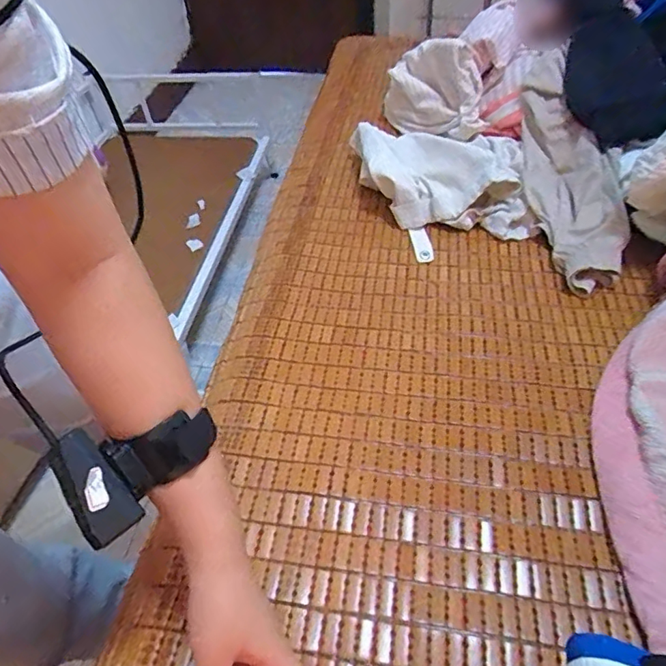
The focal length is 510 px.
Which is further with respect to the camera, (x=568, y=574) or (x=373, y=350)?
(x=373, y=350)

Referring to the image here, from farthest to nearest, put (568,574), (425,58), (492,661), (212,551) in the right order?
1. (425,58)
2. (568,574)
3. (492,661)
4. (212,551)

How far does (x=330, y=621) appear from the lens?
420 mm

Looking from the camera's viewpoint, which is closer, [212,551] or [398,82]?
[212,551]

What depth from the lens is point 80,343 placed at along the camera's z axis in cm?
31.0

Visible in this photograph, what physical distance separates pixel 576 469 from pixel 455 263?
33.0cm

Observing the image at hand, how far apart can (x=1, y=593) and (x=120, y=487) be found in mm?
325

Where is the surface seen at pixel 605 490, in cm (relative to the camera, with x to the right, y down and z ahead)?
(25.3, 14.6, 47.5)

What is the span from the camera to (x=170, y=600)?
0.431 m

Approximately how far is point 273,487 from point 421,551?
150 mm

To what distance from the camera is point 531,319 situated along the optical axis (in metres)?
0.645

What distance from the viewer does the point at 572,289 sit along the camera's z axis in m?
0.678

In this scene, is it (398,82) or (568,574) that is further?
(398,82)

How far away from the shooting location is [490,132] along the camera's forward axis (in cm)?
84.5

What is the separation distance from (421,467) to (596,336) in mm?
287

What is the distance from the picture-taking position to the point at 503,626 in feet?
1.348

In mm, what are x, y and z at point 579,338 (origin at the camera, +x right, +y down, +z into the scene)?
(297, 6, 617)

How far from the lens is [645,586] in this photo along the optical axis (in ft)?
1.343

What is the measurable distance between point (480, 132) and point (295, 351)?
1.680ft

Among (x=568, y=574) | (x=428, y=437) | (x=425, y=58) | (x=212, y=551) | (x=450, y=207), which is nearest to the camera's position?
(x=212, y=551)

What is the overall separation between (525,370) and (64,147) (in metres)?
0.506

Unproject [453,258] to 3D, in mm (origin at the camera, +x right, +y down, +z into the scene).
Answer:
(173, -107, 734)

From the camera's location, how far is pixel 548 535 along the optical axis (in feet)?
1.512
